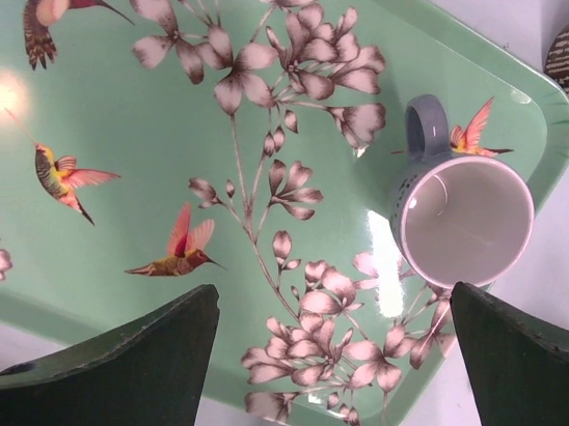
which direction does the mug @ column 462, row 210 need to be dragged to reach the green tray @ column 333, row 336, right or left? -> left
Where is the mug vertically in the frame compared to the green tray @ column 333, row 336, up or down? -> up
